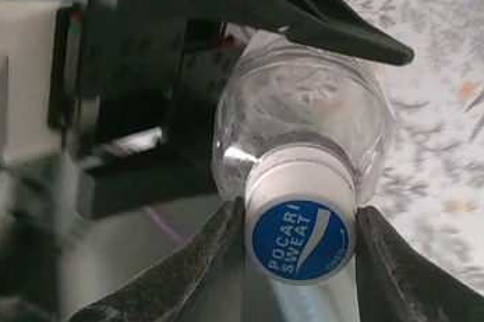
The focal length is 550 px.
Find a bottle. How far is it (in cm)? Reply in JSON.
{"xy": [304, 120], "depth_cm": 17.4}
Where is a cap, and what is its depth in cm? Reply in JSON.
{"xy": [299, 187], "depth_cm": 13.3}
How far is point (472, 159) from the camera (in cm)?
42.3
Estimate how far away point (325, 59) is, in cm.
19.2
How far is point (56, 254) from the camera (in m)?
1.045
